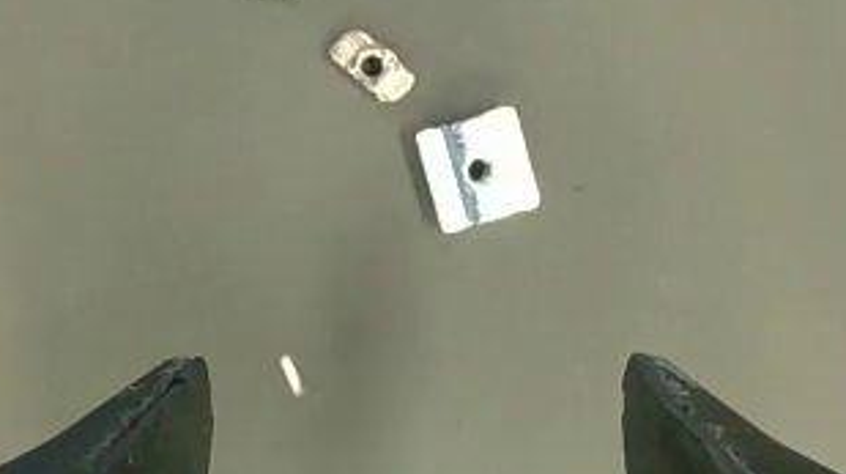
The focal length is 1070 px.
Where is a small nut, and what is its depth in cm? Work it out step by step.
Location: (365, 58)
Edges: (340, 36), (405, 94)
Size in the image = sqrt((405 - 340)**2 + (94 - 36)**2) = 87 px
True size ~ 1.6 cm
Distance from the camera = focal length * true size / size in the image = 1070 * 1.6 / 87 = 19.7 cm
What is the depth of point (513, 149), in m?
0.202
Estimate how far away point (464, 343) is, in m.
0.208
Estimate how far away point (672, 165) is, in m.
0.210
